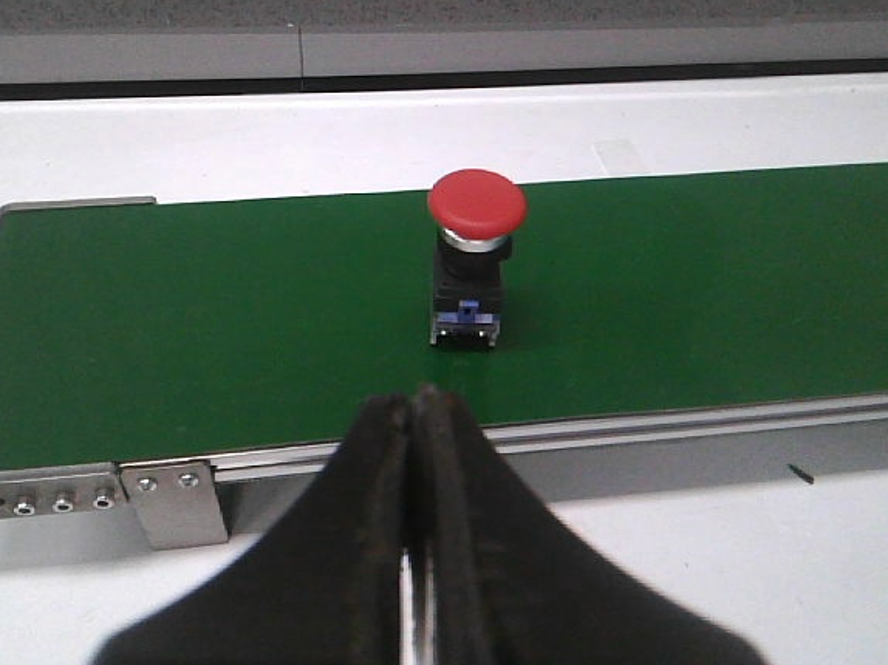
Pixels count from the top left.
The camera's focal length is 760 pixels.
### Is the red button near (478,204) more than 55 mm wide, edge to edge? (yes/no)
No.

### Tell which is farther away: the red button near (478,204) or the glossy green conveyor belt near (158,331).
That would be the glossy green conveyor belt.

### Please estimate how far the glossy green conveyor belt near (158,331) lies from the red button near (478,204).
Best guess: 15 cm.

